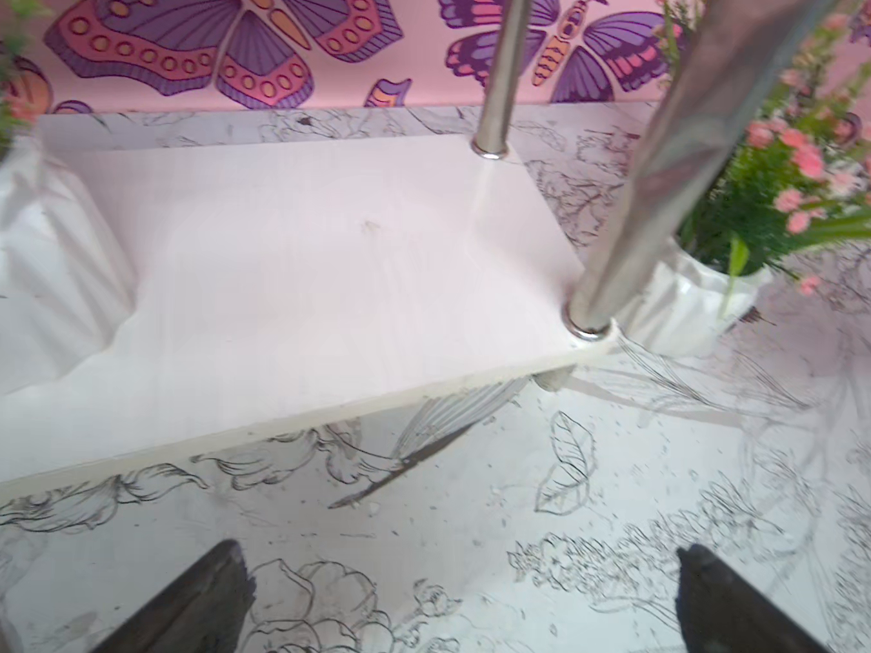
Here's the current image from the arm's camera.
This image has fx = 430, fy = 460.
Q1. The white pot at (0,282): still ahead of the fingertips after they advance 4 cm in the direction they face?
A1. yes

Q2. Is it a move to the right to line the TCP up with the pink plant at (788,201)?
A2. yes

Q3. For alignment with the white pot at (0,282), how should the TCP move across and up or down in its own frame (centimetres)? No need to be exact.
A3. 16 to the left, 3 up

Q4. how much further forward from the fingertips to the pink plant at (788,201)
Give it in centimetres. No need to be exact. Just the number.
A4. 15

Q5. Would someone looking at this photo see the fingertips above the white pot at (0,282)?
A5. no

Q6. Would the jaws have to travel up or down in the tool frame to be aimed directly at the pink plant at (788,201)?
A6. up

